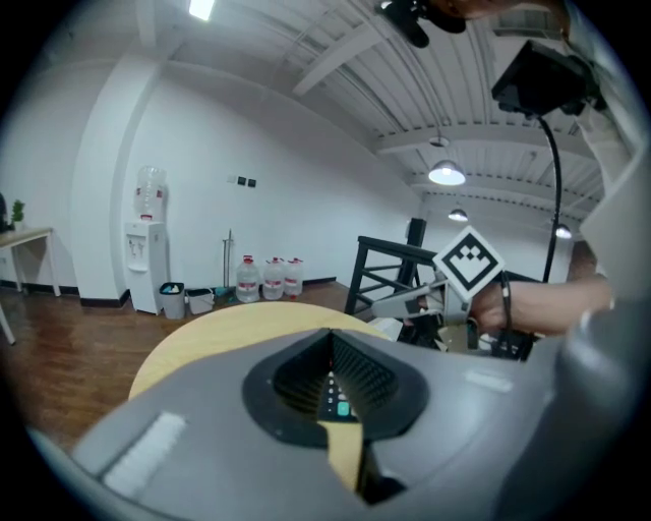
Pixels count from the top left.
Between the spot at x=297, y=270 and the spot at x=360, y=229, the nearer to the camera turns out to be the spot at x=297, y=270.
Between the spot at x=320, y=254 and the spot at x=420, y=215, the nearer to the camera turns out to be the spot at x=320, y=254.
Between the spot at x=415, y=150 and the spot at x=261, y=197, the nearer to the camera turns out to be the spot at x=261, y=197.
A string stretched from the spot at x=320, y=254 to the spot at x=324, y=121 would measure 7 feet.
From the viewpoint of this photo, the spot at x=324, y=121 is 6 feet away.
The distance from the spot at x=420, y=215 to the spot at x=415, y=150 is 10 feet.
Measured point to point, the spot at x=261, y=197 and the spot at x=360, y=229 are 6 feet apart.
